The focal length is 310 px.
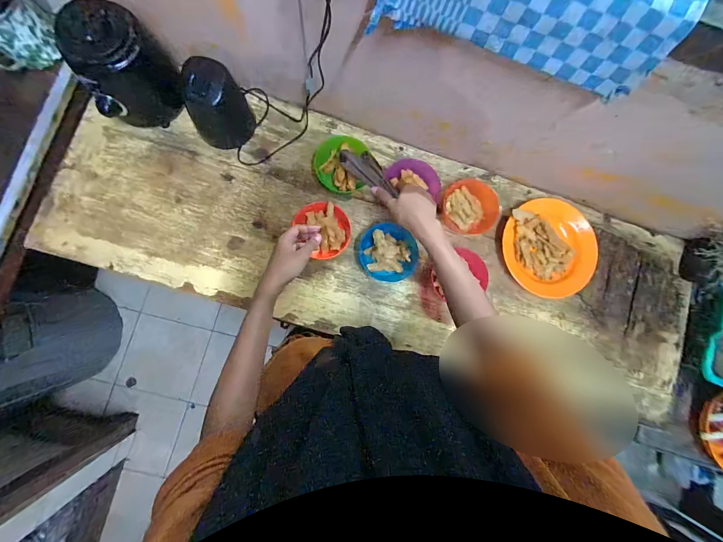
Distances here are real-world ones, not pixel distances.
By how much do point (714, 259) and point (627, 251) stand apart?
162 millimetres

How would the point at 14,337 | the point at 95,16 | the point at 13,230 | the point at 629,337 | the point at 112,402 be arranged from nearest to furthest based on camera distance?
the point at 95,16, the point at 13,230, the point at 629,337, the point at 14,337, the point at 112,402

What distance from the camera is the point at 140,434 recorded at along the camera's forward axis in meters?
1.24

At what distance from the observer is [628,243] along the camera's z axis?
0.71 meters

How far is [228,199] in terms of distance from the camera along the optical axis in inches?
24.73

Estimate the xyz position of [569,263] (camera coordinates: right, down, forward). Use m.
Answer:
(0.448, -0.016, 0.668)

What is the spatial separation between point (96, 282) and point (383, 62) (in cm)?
132.6

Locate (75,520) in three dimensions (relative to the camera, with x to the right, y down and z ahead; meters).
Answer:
(-0.951, 0.829, 1.031)

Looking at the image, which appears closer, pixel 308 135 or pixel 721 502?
pixel 308 135

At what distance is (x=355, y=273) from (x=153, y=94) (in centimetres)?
51.1

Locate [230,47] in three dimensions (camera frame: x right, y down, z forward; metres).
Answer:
(-0.237, -0.403, 0.559)

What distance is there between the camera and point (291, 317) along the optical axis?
0.62 meters

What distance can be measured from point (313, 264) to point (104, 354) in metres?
1.18

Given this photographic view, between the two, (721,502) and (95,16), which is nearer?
(95,16)

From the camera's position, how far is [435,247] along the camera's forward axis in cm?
47.0

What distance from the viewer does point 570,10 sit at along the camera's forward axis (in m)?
0.34

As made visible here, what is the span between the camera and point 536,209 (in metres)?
0.67

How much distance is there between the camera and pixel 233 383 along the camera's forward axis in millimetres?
410

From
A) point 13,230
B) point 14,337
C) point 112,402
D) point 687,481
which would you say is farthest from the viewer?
point 687,481

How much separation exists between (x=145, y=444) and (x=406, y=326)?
4.184 feet

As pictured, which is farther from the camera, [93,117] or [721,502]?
[721,502]

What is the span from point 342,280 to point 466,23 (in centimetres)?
44.4

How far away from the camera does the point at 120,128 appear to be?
617mm
